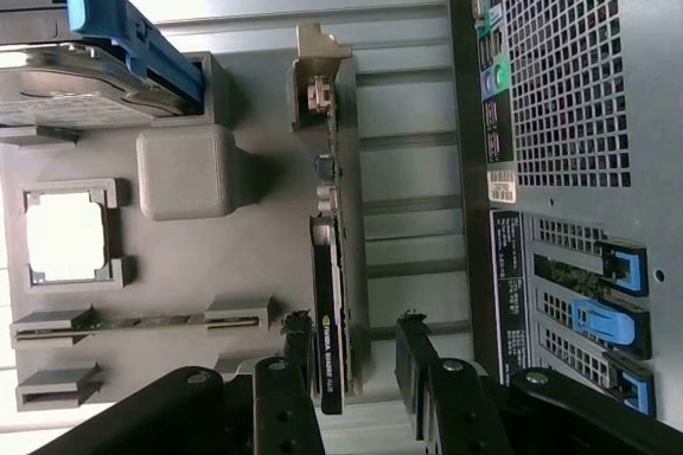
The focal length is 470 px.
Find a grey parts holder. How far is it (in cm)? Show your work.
Pixel: (64, 215)
Opposite edges: (69, 182), (76, 291)
Size in pixels = √((76 - 69)² + (291 - 182)²) = 109 px
Real size ≈ 6.4 cm
Depth = focal length × real size / size in pixels = 470 × 6.4 / 109 = 27.6 cm
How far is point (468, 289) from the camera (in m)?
0.279
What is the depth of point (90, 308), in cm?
28.0
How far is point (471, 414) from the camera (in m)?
0.083
